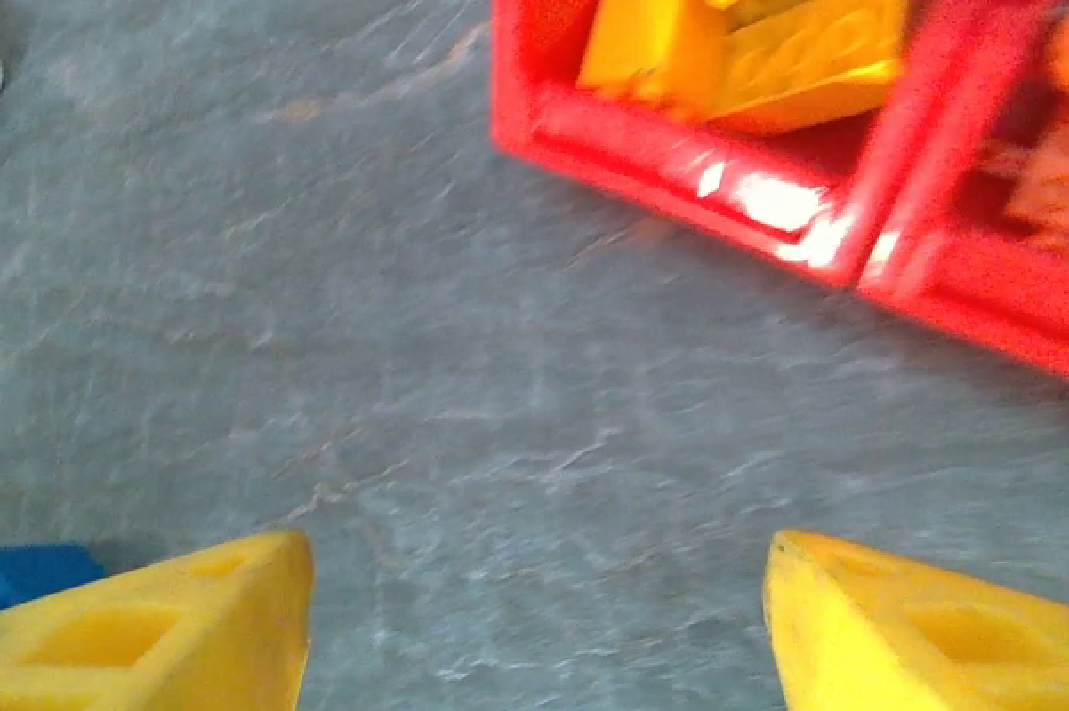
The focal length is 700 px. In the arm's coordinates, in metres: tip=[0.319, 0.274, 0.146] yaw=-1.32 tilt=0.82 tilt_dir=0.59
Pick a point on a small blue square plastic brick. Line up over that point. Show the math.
Small blue square plastic brick: at (2, 576)
Going straight down, the gripper lands at: (678, 541)
Offset right in the picture ~ -0.223 m
Offset up in the picture ~ -0.013 m
Picture right, in the arm's axes = (cos(yaw), sin(yaw)) = (cos(-1.32), sin(-1.32)) = (0.248, -0.969)
Picture up, in the arm's axes = (-sin(yaw), cos(yaw)) = (0.969, 0.248)
Move = offset right * picture right + offset up * picture up = -0.223 * (0.248, -0.969) + (-0.013) * (0.969, 0.248) = (-0.068, 0.213) m
New position = tip + move = (0.319, 0.274) + (-0.068, 0.213) = (0.251, 0.487) m
Length of the move = sqrt((-0.068)**2 + 0.213**2) = 0.224 m
Already lined up (within 0.02 m)? 0.224 >= 0.02, so no
